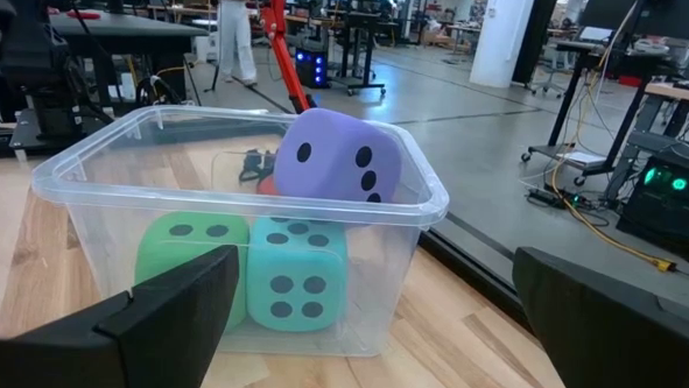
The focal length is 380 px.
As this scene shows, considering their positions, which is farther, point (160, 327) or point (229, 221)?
point (229, 221)

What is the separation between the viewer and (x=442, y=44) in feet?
20.642

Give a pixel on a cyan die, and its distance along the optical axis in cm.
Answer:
[295,273], 25.4 cm

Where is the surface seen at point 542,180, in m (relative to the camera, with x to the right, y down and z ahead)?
(1.591, -0.113, 3.041)

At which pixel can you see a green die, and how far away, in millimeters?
(178, 246), 238 millimeters

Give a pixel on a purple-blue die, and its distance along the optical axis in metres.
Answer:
(338, 157), 0.283 metres

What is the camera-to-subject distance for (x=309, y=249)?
24.2cm

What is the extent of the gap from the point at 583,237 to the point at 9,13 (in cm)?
267.1

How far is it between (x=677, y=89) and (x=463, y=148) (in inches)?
63.20

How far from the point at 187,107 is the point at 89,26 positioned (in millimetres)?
789

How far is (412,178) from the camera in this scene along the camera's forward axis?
29.0 centimetres

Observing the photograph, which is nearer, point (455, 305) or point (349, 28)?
point (455, 305)

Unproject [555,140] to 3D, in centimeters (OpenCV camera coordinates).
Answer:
(193.0, -49.1, 346.4)

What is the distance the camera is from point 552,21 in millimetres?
5653

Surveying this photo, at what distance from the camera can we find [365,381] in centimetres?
28.8

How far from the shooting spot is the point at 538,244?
86.04 inches

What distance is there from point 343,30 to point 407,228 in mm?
5223

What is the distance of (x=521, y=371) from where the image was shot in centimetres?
31.2

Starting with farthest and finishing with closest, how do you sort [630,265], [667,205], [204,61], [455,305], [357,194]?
1. [204,61]
2. [667,205]
3. [630,265]
4. [455,305]
5. [357,194]

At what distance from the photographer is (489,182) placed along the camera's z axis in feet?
9.573
